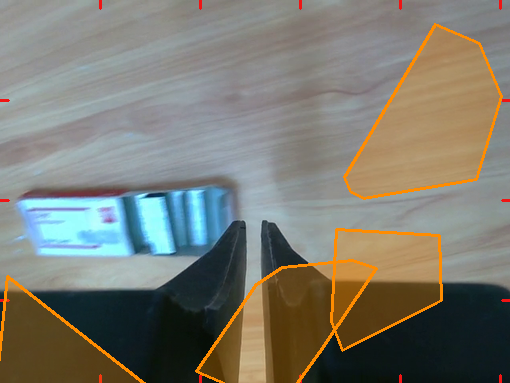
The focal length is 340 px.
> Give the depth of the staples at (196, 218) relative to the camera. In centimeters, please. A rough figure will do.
20
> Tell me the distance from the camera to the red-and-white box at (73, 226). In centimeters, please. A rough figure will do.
20
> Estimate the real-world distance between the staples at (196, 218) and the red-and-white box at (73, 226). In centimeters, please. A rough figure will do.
8
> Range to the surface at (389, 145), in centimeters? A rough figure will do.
17
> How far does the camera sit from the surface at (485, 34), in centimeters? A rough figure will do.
14
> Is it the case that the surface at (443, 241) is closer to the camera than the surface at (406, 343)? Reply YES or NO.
NO
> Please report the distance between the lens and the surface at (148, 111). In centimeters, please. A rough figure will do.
18
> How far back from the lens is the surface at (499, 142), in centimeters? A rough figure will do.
16
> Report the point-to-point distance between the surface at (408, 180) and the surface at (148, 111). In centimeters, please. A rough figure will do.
14
